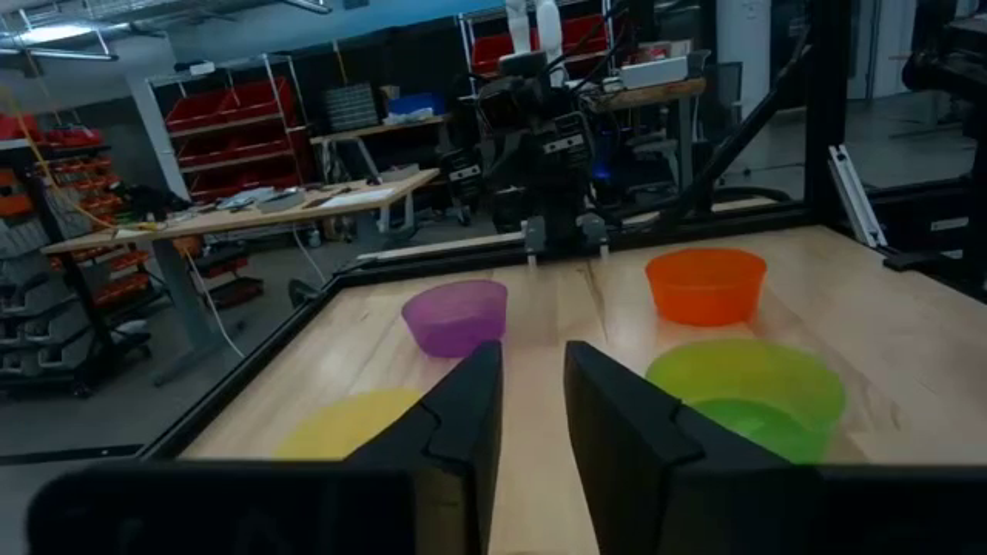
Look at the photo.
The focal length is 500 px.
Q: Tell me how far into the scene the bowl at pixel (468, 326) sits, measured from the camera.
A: around 52.0 cm
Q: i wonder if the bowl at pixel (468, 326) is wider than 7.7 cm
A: yep
